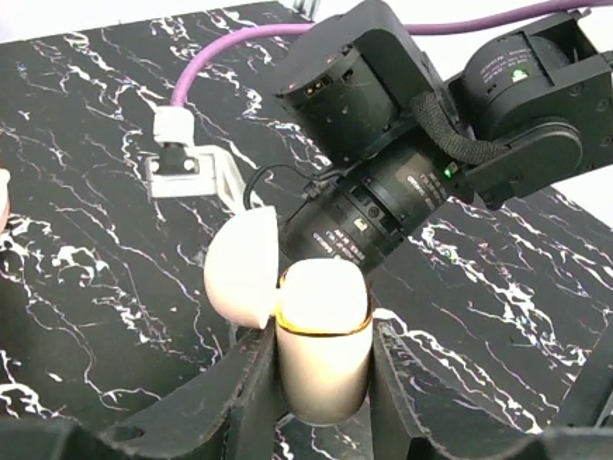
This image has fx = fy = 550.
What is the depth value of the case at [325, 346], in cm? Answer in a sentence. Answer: The depth of the case at [325, 346] is 12cm.
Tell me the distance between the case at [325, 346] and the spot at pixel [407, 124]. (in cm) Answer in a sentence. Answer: Taking depth into account, the case at [325, 346] and the spot at pixel [407, 124] are 19cm apart.
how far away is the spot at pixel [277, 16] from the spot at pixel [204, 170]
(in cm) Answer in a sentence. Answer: The spot at pixel [204, 170] and the spot at pixel [277, 16] sit about 67cm from each other.
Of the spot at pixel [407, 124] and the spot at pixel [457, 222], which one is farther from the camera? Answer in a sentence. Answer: Of the spot at pixel [457, 222] and the spot at pixel [407, 124], the camera is farther from the spot at pixel [457, 222].
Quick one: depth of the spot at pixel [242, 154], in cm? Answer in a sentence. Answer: Along the camera's viewing axis, the spot at pixel [242, 154] is 62cm out.
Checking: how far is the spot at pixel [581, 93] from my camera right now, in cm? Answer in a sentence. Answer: The camera sees the spot at pixel [581, 93] at a depth of 25cm.
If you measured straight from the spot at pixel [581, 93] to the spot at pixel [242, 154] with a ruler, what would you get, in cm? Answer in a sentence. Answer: The distance of the spot at pixel [581, 93] from the spot at pixel [242, 154] is about 42cm.
